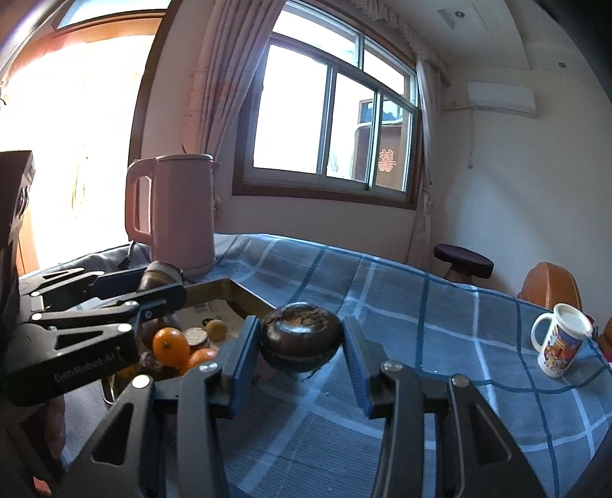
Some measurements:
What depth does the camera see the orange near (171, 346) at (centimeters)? 16.5
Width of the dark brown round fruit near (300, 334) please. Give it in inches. 1.5
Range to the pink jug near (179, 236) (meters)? 0.391
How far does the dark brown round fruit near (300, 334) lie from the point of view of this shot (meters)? 0.105
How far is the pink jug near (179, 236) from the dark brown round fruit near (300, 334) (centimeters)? 37.0
